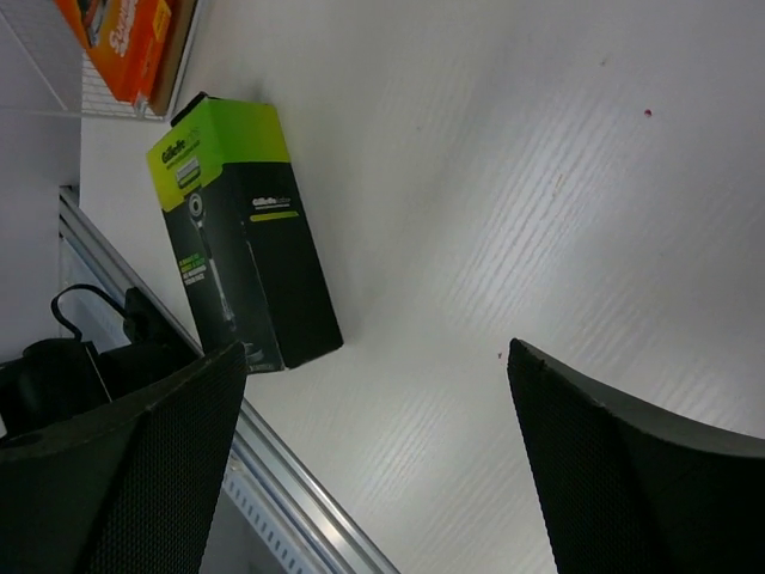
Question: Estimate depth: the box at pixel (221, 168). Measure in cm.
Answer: 29.7 centimetres

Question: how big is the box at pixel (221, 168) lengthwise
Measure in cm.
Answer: 18.7 centimetres

